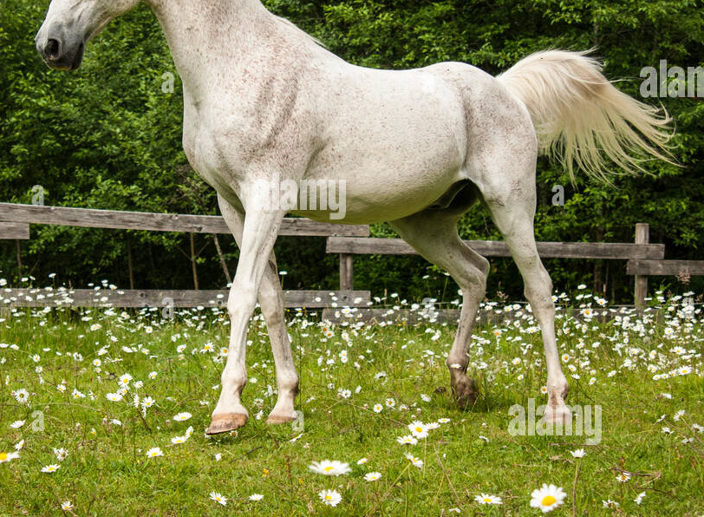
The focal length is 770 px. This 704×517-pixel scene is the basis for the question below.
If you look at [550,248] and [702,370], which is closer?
[702,370]

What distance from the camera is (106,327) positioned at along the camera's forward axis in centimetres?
764

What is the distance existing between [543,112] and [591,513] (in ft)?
10.5

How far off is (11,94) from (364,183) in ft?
48.1

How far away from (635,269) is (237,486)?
30.7 feet

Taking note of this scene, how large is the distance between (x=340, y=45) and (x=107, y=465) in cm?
1344

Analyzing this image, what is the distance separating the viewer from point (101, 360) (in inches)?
250

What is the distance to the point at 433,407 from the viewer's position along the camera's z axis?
5134 millimetres

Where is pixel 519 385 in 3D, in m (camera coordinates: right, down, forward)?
(1.24, 0.94, 5.85)

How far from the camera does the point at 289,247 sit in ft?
58.9

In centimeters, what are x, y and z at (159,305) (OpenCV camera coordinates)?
(-249, 61, 979)

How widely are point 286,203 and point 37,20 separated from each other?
55.5ft

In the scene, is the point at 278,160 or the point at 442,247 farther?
the point at 442,247

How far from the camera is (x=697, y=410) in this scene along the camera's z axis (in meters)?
5.21

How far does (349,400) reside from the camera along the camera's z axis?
5094 mm

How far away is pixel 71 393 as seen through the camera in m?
5.01

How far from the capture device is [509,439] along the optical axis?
14.4 feet

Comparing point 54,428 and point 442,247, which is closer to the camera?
point 54,428

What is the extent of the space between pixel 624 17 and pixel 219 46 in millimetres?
11366

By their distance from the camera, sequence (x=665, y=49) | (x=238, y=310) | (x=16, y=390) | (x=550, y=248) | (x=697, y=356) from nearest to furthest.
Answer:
(x=238, y=310)
(x=16, y=390)
(x=697, y=356)
(x=550, y=248)
(x=665, y=49)

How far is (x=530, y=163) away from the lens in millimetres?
5104

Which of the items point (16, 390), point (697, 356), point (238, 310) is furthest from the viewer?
point (697, 356)

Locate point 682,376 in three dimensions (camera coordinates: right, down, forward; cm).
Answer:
(253, 90, 613)
